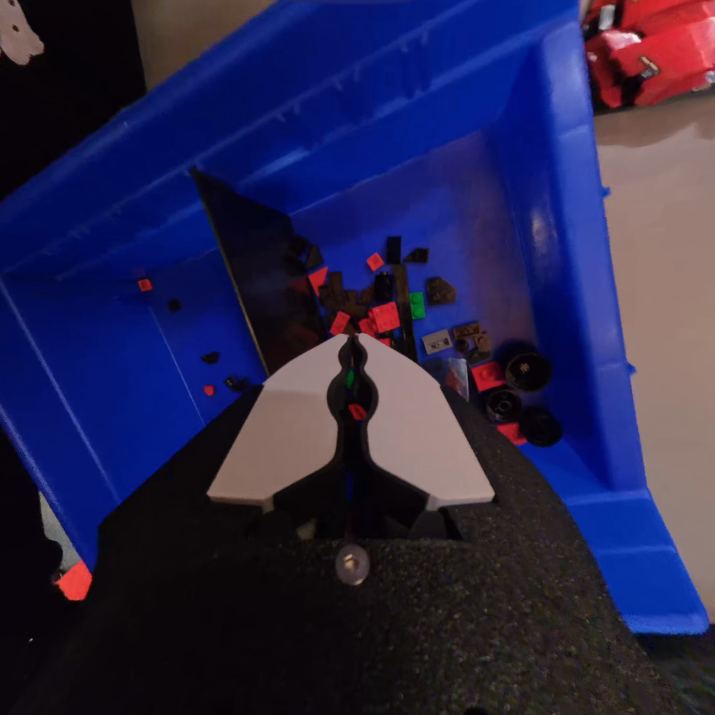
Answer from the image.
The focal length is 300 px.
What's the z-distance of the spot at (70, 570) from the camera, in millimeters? 222 millimeters
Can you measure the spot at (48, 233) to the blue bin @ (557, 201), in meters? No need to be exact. 0.22 meters
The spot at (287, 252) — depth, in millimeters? 181 millimeters
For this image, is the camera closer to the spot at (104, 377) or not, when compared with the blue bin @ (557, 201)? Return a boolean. false
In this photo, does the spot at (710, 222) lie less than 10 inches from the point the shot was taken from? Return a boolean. true
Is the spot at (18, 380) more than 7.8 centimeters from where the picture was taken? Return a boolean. true
